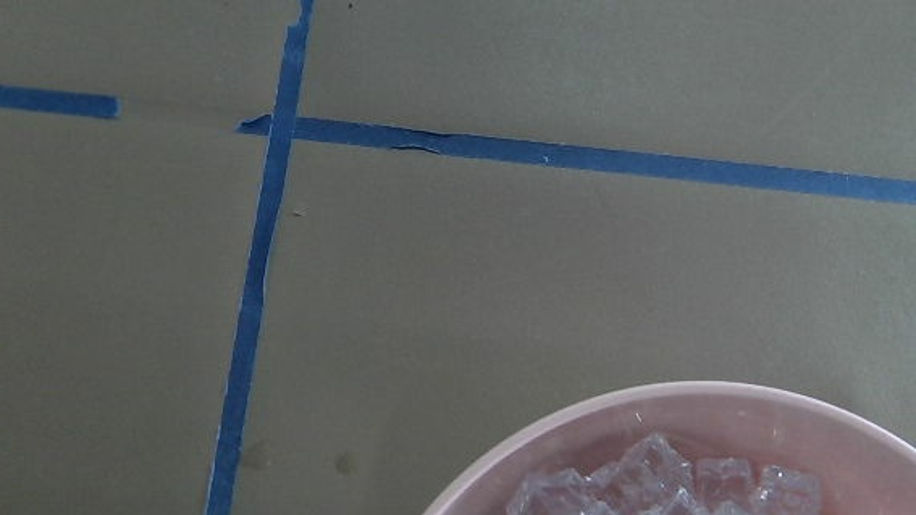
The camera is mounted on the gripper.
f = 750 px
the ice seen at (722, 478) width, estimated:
0.02 m
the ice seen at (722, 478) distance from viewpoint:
0.27 m
